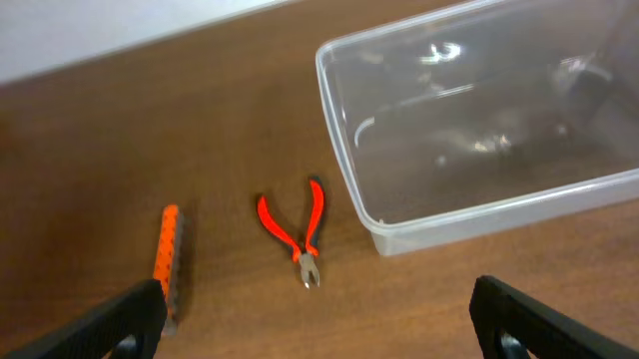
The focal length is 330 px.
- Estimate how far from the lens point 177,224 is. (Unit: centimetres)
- 32.2cm.
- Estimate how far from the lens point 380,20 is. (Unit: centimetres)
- 44.9cm.
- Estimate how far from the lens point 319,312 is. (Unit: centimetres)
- 27.4cm.
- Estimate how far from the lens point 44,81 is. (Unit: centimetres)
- 52.7cm.
